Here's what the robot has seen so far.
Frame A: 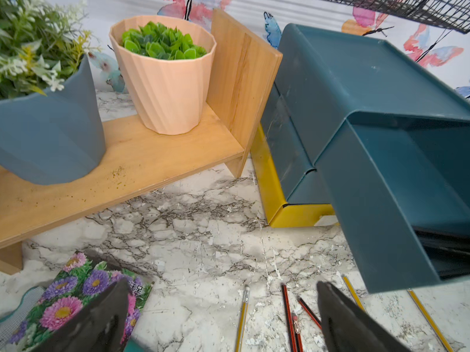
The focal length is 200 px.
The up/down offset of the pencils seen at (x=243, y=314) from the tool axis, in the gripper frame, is 18cm down.
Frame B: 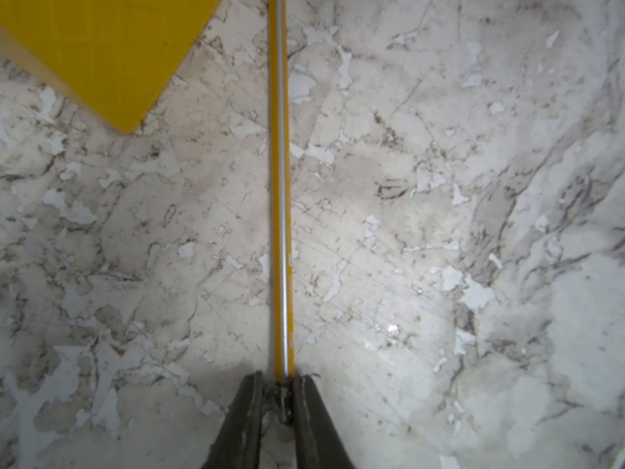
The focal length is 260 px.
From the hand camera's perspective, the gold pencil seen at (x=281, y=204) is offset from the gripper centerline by 5cm up.
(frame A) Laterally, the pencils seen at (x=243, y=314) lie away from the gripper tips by 3cm to the right.
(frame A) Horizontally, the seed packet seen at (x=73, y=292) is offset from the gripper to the left.
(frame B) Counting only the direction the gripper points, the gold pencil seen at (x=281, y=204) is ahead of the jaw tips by 4cm.
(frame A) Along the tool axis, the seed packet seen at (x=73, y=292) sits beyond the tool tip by 9cm.
